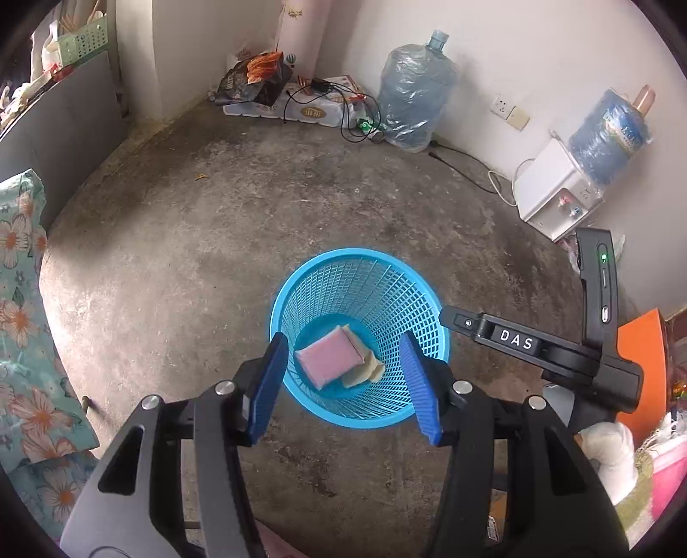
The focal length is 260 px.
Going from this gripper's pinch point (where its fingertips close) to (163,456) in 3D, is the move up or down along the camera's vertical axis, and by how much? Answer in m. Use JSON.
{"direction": "down", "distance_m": 0.018}

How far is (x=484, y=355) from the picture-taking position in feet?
1.974

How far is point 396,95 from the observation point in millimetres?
773

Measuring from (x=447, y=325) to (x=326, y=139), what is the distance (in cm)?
83.5

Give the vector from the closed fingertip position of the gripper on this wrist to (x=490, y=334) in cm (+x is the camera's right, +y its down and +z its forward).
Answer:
(9.1, 0.3, 1.4)

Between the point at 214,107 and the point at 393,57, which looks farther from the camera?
the point at 214,107

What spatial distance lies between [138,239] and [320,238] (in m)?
0.491

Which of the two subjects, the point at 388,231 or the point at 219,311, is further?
the point at 388,231

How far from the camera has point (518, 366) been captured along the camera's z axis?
0.613 meters

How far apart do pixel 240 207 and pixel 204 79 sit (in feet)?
2.357

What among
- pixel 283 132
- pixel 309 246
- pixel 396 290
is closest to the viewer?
pixel 396 290

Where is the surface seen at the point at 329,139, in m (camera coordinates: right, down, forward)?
(-0.055, -0.473, 0.847)

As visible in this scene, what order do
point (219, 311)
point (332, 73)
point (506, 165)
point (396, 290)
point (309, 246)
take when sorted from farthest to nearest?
point (506, 165) > point (332, 73) > point (309, 246) > point (219, 311) > point (396, 290)

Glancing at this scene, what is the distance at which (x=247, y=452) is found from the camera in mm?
399

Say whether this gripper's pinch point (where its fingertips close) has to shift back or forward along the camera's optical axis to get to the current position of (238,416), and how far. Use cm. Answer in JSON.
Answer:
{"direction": "back", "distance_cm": 6.3}

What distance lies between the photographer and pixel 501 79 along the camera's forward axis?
0.706 meters

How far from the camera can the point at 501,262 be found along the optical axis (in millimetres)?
782

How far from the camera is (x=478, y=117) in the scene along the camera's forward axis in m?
0.893

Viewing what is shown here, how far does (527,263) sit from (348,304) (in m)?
0.759

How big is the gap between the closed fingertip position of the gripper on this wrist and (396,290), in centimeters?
31.2

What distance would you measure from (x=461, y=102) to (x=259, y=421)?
1.226m

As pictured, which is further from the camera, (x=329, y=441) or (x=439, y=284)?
(x=439, y=284)

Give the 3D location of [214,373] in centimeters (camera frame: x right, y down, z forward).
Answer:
(-26.0, 19.9, 45.3)

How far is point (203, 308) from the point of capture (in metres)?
0.504

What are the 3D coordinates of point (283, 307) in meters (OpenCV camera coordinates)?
(-0.081, 0.045, 0.336)

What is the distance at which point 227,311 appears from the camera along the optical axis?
51.5 cm

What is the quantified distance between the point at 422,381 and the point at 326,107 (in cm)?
96.8
